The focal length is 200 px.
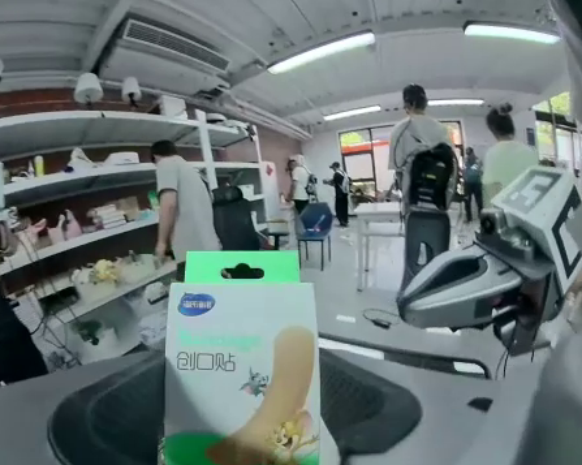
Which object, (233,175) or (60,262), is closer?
(60,262)

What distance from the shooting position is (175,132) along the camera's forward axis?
1652mm

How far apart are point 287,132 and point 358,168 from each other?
2471mm

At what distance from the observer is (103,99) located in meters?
1.253

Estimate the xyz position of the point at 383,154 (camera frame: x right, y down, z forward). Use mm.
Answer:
(2733, -2276, 5652)

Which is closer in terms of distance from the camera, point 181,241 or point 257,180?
point 181,241

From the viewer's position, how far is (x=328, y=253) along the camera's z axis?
9.336 ft

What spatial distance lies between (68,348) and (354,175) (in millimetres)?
6905

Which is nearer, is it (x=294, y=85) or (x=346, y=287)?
(x=346, y=287)

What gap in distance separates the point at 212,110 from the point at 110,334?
10.512 ft

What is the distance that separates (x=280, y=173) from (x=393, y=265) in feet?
10.407

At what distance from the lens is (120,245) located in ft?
4.559

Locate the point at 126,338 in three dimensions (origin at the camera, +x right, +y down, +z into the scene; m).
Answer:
(-1.207, 0.789, 1.010)

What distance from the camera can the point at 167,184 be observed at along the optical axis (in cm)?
95.3

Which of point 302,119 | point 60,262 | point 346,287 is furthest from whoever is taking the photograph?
point 302,119

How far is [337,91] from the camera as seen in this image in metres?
3.562

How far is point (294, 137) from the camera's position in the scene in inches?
214.13

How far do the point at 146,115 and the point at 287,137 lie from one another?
4.362m

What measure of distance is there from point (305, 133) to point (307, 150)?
2.861 ft

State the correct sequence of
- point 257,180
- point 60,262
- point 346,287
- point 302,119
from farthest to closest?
point 302,119, point 257,180, point 346,287, point 60,262

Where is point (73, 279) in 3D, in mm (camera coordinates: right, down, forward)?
(-1223, 235, 670)

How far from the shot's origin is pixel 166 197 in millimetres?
950

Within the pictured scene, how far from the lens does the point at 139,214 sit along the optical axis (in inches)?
44.97
